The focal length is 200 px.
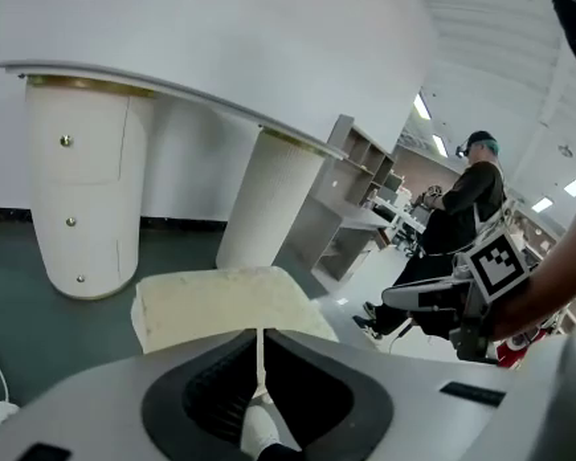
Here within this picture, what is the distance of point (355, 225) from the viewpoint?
1.34 metres

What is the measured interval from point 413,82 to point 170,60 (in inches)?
70.92

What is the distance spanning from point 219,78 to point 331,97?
2.101 ft

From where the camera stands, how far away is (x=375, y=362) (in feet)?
0.23

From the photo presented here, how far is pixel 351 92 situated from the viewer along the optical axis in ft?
3.46

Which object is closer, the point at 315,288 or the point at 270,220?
the point at 270,220

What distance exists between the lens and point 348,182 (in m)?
1.65

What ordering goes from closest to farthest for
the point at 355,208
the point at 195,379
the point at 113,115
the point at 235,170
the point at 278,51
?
the point at 195,379, the point at 113,115, the point at 278,51, the point at 235,170, the point at 355,208

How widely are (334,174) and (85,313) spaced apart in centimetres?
162.4

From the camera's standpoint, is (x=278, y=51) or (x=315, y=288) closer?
(x=278, y=51)

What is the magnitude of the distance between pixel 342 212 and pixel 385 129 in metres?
0.84

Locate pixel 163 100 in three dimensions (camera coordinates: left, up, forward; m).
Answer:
(0.491, 0.540, 0.632)

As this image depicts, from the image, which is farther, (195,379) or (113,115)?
(113,115)

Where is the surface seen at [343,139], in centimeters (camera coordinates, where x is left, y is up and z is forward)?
(-35.7, 56.5, 119.0)

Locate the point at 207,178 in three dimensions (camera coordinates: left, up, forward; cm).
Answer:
(41.0, 27.2, 95.3)

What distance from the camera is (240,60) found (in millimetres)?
638

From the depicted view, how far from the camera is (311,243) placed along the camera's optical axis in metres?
1.38

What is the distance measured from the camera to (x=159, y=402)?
0.136ft

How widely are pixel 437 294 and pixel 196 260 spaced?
960 millimetres

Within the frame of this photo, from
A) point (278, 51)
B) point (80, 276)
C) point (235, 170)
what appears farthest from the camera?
point (235, 170)

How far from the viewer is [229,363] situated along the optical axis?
78mm

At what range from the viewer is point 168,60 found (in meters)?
0.50

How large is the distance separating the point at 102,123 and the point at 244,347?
0.53 metres
